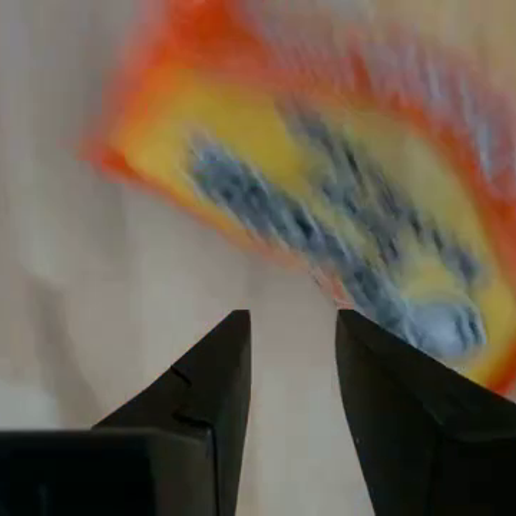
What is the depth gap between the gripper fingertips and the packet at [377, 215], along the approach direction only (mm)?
Close to 34 mm.
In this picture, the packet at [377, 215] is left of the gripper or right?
Right for the packet at [377, 215].
